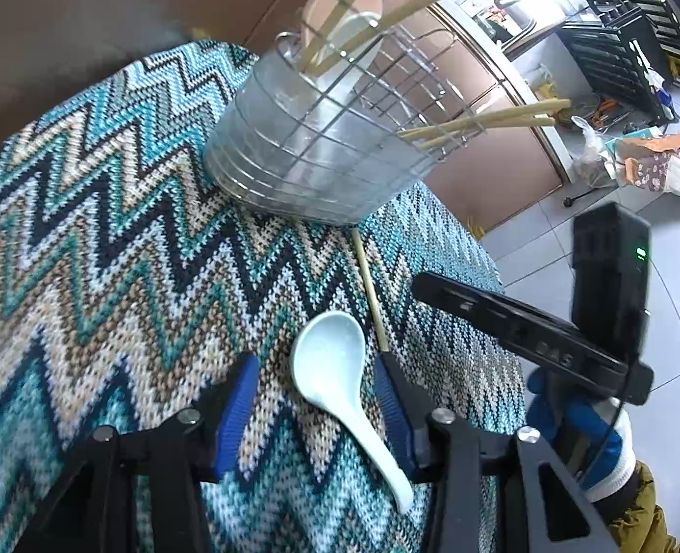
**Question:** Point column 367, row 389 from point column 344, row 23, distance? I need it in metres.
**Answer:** 0.20m

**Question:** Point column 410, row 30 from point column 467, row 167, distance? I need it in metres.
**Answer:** 0.51m

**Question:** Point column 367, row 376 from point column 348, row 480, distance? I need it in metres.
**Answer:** 0.07m

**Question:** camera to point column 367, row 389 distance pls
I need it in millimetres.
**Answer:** 181mm

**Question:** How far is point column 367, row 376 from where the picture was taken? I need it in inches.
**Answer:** 7in

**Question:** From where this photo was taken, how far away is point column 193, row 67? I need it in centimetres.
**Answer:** 20cm

